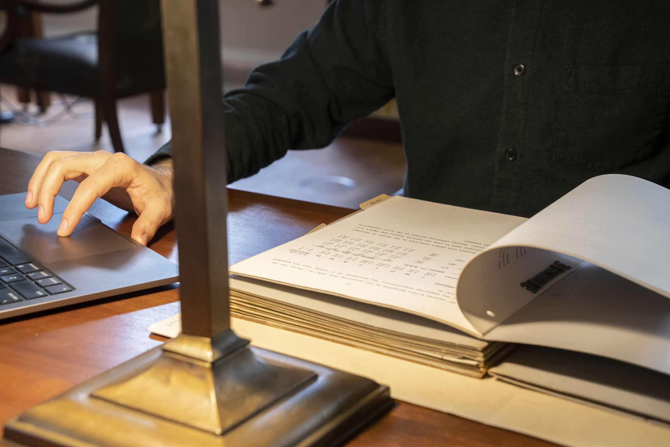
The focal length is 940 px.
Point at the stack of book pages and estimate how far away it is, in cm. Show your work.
Pixel: (363, 326)
Edge pixels: (230, 293), (504, 356)
Apparent size = √((504 − 230)² + (356 − 293)²) = 281 px
Real size ≈ 20.0 cm
Depth = focal length × real size ÷ apparent size = 940 × 20.0 ÷ 281 = 66.9 cm
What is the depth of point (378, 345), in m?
0.664
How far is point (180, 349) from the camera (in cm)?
58.3
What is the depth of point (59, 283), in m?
0.729
